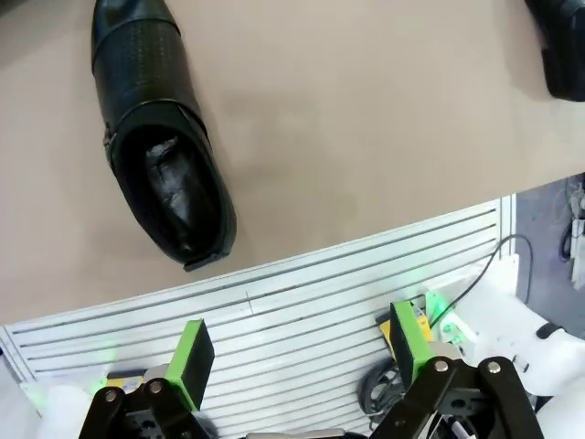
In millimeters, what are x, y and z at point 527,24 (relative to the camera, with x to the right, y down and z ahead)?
(325, -279, 315)

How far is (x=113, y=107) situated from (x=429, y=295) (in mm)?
553

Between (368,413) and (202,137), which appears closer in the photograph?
(202,137)

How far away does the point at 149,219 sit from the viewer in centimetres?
22.2

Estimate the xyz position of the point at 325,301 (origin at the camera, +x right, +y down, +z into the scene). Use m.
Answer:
(0.051, 0.123, 0.527)

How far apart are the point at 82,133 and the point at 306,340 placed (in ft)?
1.502

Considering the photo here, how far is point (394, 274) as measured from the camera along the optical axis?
21.16 inches

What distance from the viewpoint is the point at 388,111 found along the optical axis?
31.7 cm

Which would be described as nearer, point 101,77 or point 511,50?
point 101,77

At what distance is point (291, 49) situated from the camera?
282 millimetres

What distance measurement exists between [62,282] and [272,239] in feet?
0.786

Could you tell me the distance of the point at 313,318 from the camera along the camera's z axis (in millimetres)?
533

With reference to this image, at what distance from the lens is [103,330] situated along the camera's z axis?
0.469 m

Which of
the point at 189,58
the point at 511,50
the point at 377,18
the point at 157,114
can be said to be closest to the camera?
the point at 157,114

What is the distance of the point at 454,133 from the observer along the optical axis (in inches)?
13.35

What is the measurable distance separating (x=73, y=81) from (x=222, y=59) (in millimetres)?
148

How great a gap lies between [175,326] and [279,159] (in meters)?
0.336

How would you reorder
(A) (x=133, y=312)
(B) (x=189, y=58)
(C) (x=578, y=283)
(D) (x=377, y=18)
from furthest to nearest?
(C) (x=578, y=283) > (A) (x=133, y=312) > (D) (x=377, y=18) > (B) (x=189, y=58)

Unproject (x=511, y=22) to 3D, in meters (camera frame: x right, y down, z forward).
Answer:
(0.287, -0.268, 0.311)

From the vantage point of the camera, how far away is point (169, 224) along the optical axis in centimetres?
23.1

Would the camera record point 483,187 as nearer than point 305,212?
No

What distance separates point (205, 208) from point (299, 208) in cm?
11.7

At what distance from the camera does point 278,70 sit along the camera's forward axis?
28.6 centimetres
